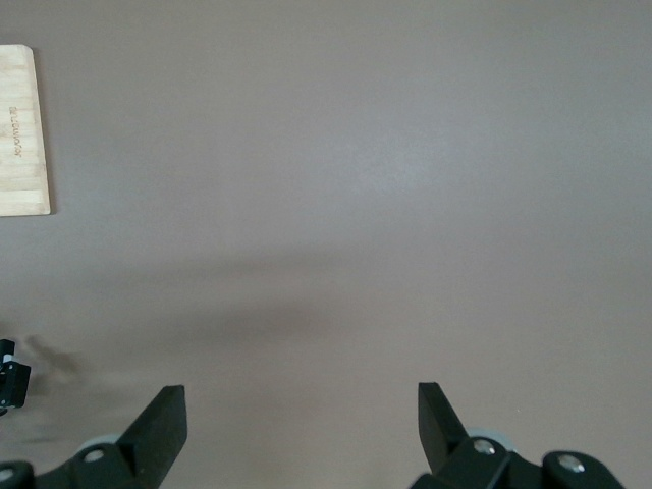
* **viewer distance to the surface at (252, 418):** 62.1 centimeters
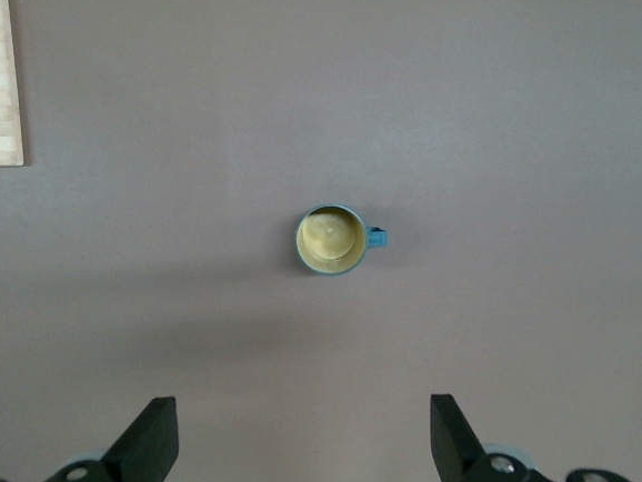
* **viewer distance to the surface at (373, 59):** 55.7 centimeters
